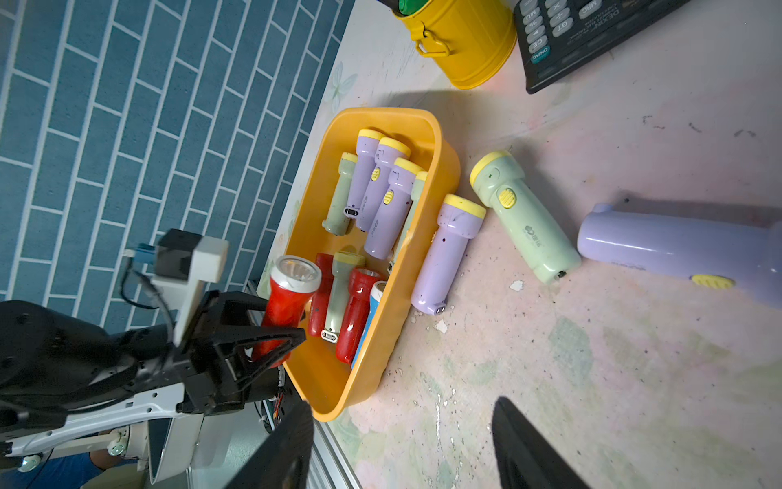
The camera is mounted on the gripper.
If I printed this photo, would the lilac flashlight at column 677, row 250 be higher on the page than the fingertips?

yes

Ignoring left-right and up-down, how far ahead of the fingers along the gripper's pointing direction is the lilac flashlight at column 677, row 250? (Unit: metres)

approximately 0.098 metres

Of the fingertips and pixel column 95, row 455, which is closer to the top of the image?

the fingertips

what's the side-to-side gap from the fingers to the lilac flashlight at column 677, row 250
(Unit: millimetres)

right by 180 millimetres

